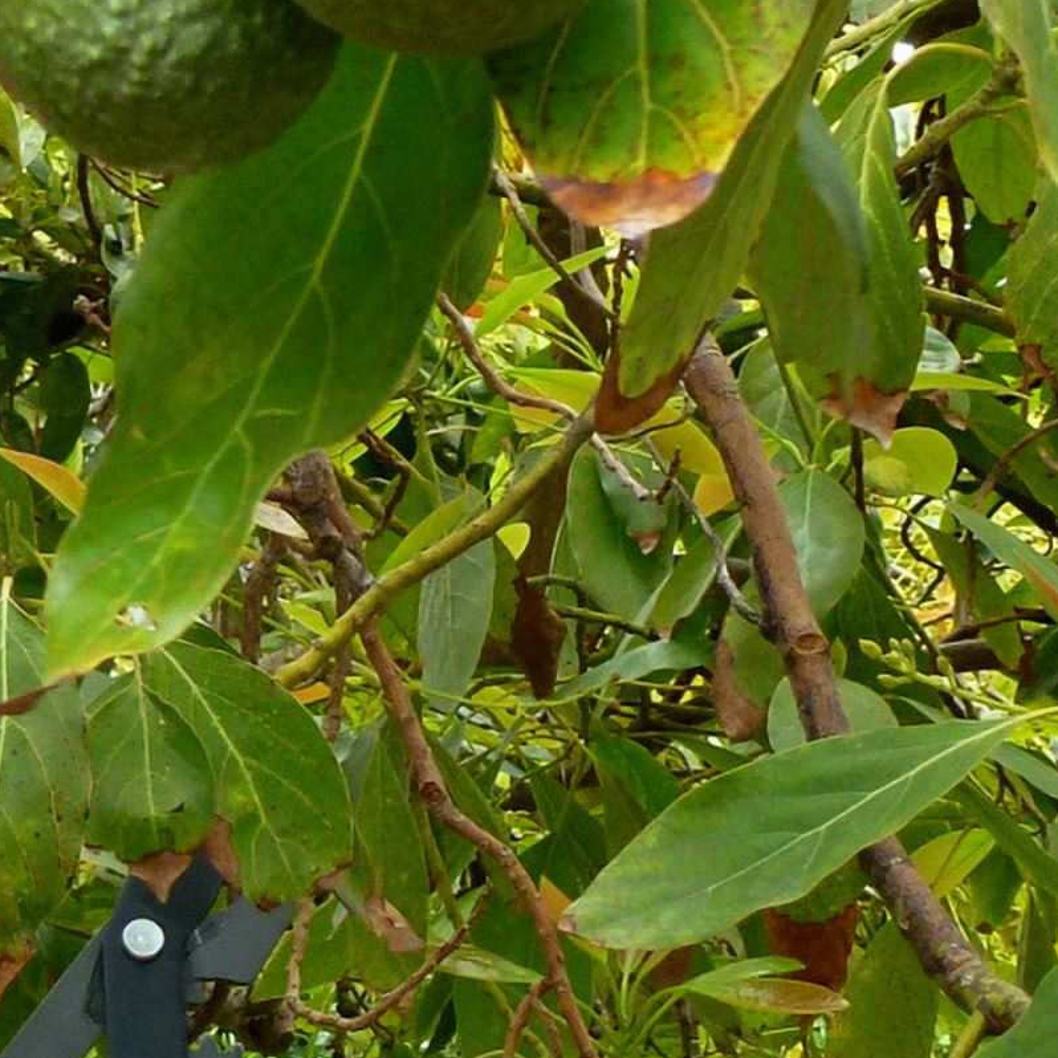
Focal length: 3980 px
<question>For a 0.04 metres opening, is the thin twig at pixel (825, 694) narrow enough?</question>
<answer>Yes</answer>
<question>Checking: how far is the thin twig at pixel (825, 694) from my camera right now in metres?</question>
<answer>1.33</answer>
